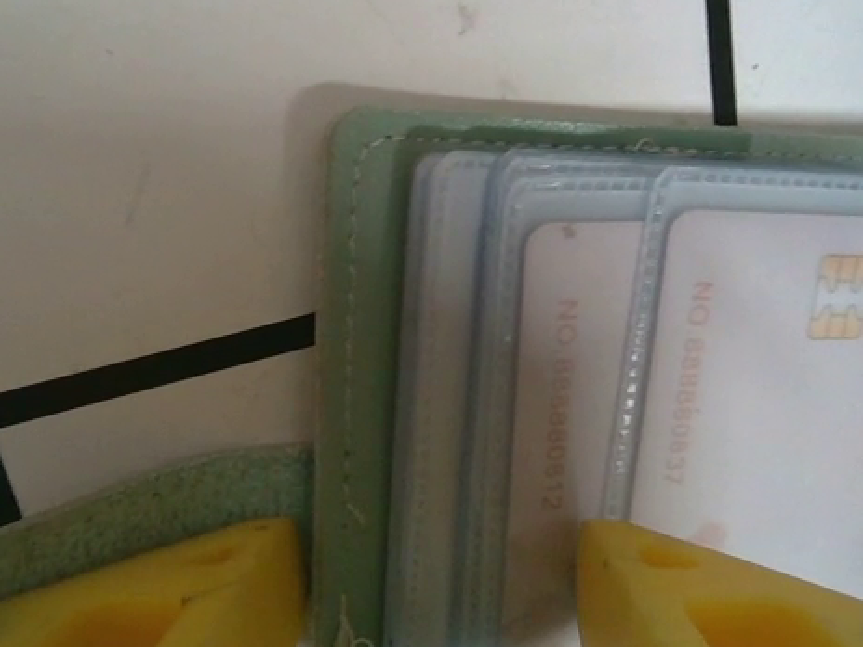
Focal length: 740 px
[request] To set a cup at the far left of the pair in the image, next to which object should it go, the pocketed card at (551, 467) or the pale pinkish card at (819, 372)?
A: the pocketed card
B: the pale pinkish card
[reply] A
[request] If the pale pinkish card at (819, 372) tows the pocketed card at (551, 467) behind it, which way is the pair heading in the image, right or left?
A: right
B: left
[reply] A
